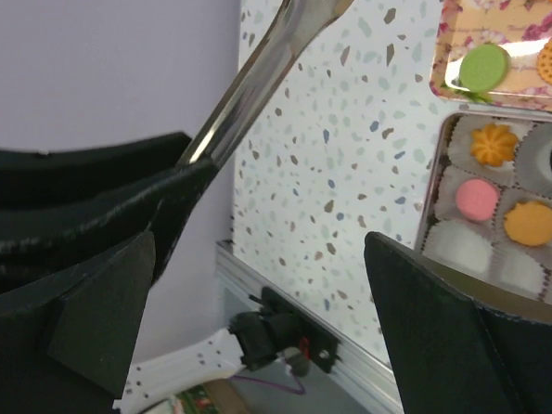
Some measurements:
Q: Where would you grab the orange cookie @ (528,223), its right or left side, to pull it out toward the nearest side edge of the image?
A: right
Q: Would the horizontal pixel coordinate of the centre be smaller than that of the tray @ (484,10)?
A: yes
